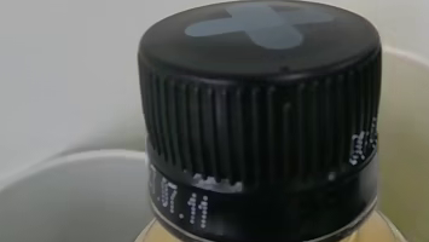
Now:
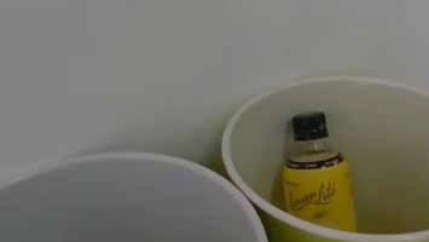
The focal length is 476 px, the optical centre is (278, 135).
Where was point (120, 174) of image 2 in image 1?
[103, 173]
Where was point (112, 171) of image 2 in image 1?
[96, 170]
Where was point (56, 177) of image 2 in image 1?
[38, 180]
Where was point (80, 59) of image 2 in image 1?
[45, 65]
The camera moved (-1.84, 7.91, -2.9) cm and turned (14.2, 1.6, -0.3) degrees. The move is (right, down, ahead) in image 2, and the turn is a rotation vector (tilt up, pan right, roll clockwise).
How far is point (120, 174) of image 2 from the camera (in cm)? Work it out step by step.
In image 1: (103, 173)
Lens distortion: small
Corrected for the turn = (103, 173) rotated by (-14.2, -1.6, 0.3) degrees = (77, 297)
Disparity in y = 297 − 174 = 123 px
Pixels from centre = 297 − 135 = 162 px
Depth = (focal length × move down − pixels from centre × move ahead) ÷ disparity = (476 × 7.91 − 162 × (-2.9)) ÷ 123 = (3765.16 − (-469.8)) ÷ 123 = 4234.96 ÷ 123 = 34.4 cm
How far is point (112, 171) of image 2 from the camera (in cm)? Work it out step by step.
In image 1: (96, 170)
Lens distortion: small
Corrected for the turn = (96, 170) rotated by (-14.2, -1.6, 0.3) degrees = (70, 293)
Disparity in y = 293 − 171 = 122 px
Pixels from centre = 293 − 135 = 158 px
Depth = (focal length × move down − pixels from centre × move ahead) ÷ disparity = (476 × 7.91 − 158 × (-2.9)) ÷ 122 = (3765.16 − (-458.2)) ÷ 122 = 4223.36 ÷ 122 = 34.6 cm
